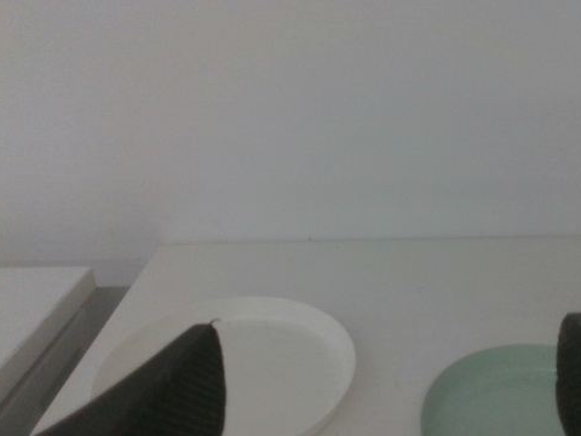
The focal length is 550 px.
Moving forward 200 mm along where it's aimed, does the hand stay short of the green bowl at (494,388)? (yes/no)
Yes

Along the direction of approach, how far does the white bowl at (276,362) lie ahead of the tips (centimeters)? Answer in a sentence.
To be level with the white bowl at (276,362), the gripper must still advance 28 cm.

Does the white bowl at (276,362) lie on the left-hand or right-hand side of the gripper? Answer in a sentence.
For alignment with the white bowl at (276,362), the direction of travel is left.

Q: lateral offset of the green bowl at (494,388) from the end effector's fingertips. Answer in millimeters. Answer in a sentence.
Centering the tool tip on the green bowl at (494,388) calls for a sideways translation of 90 mm right.

